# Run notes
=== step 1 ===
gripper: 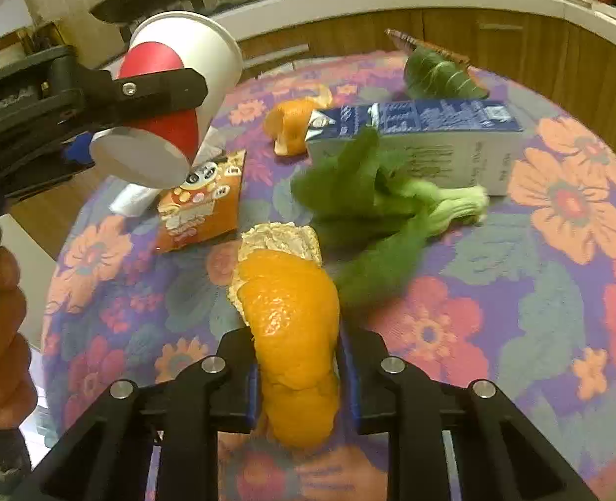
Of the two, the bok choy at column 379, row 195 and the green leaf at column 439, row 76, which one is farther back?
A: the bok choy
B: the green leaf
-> B
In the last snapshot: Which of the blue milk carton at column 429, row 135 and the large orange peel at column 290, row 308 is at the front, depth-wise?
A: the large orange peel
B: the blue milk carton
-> A
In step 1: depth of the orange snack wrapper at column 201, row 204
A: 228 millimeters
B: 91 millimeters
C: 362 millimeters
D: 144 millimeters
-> A
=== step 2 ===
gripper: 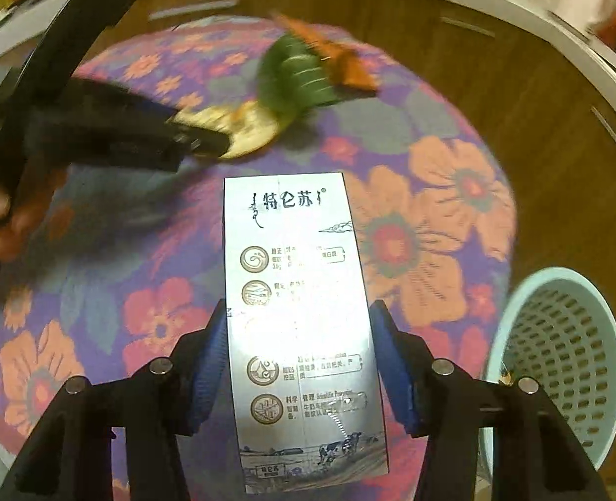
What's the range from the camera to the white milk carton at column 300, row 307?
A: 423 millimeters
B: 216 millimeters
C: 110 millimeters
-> C
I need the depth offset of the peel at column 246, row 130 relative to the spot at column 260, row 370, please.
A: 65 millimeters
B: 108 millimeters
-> B
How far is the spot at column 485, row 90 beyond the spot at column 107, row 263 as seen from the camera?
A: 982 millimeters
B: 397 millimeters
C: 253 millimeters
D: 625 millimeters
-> B
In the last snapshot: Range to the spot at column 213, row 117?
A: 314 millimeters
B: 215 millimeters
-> B
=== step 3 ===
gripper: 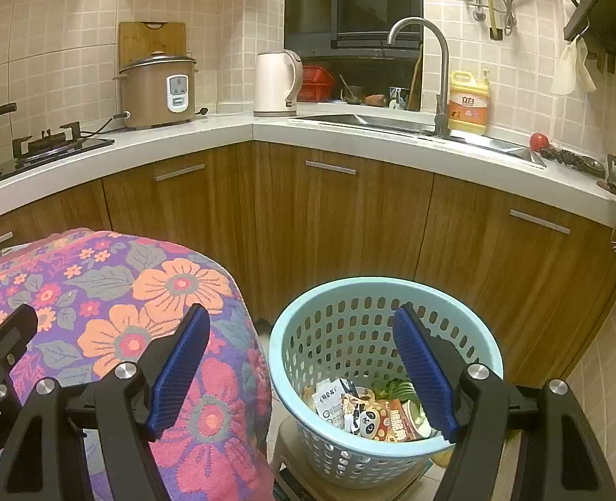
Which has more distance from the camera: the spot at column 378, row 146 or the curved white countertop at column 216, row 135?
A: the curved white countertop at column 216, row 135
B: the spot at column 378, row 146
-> A
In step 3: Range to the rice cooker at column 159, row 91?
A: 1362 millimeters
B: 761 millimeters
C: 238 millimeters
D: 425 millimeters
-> B
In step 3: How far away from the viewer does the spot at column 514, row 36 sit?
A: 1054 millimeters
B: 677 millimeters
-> B
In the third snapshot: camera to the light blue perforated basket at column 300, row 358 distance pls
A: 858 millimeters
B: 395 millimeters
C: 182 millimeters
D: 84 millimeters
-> B
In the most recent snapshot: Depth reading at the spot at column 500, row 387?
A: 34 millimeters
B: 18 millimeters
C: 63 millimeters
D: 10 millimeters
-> C
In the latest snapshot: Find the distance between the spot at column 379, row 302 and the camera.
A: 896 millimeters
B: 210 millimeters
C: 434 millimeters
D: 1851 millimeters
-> C
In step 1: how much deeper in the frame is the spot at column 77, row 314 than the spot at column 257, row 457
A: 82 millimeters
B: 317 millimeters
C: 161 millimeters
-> A
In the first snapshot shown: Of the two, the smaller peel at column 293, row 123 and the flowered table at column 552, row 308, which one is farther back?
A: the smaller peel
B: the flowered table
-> A
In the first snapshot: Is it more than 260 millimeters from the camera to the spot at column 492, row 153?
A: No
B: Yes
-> A
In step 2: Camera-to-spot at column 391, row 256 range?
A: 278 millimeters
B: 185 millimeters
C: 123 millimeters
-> B
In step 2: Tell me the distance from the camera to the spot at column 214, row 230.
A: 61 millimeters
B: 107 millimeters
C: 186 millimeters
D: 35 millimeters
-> C
